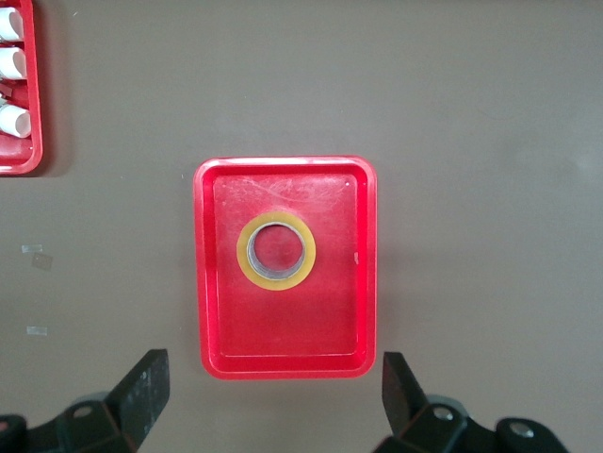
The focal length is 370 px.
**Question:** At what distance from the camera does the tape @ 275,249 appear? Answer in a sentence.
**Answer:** From the look of it, the tape @ 275,249 is 22.3 inches from the camera.

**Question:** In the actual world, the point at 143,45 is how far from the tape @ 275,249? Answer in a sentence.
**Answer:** The straight-line distance between the point at 143,45 and the tape @ 275,249 is 14.2 inches.

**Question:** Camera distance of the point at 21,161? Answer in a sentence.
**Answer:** In this image, the depth of the point at 21,161 is roughly 21.2 inches.

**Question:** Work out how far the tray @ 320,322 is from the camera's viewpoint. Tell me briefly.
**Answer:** The depth of the tray @ 320,322 is 22.6 inches.

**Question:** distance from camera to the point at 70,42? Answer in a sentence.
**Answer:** From where the picture was taken, the point at 70,42 is about 21.1 inches away.

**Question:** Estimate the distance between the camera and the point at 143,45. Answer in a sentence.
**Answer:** In camera coordinates, the point at 143,45 has a depth of 21.1 inches.

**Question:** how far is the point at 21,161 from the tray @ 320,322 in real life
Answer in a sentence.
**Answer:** Going straight from the tray @ 320,322 to the point at 21,161 covers 20.2 inches.

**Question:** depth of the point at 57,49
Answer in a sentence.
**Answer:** In this image, the depth of the point at 57,49 is roughly 21.1 inches.

